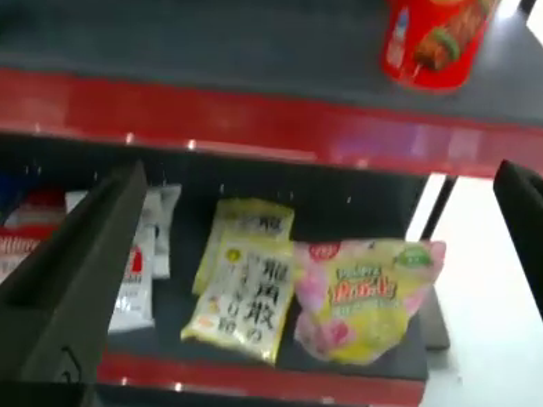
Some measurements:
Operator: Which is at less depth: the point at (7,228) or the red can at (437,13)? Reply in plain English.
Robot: Looks like the red can at (437,13).
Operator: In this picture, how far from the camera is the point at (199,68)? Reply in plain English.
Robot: Estimated at 313 mm.
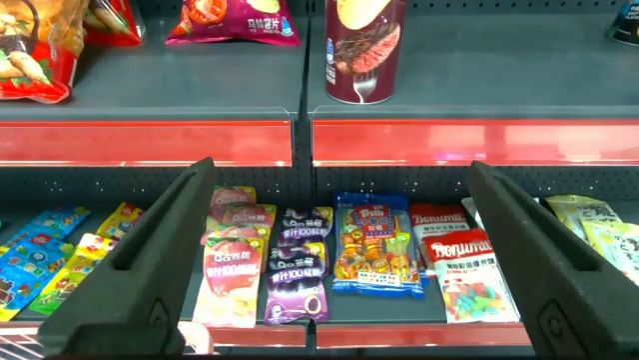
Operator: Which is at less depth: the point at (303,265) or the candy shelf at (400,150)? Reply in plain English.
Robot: Looks like the candy shelf at (400,150).
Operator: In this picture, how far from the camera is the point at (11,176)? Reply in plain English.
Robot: Estimated at 690 mm.
